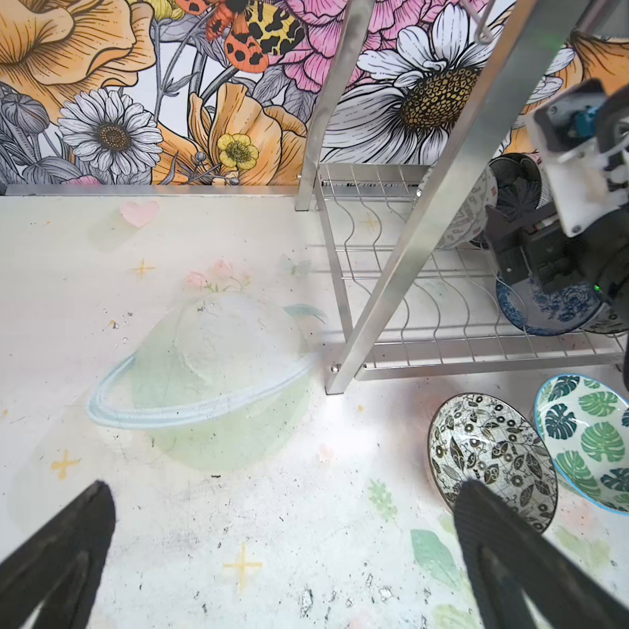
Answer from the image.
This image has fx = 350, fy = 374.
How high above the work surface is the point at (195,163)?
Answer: Roughly 19 mm.
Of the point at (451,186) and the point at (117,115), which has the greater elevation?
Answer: The point at (451,186).
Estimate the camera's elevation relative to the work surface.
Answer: Roughly 374 mm.
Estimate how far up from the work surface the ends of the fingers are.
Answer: Roughly 268 mm.
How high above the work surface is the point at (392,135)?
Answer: Roughly 73 mm.
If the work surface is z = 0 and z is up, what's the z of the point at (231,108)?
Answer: Roughly 102 mm.
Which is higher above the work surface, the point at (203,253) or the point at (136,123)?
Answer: The point at (136,123).
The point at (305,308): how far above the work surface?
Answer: Roughly 0 mm.
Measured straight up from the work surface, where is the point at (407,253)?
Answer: Roughly 221 mm.
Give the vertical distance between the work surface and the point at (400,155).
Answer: Roughly 41 mm.
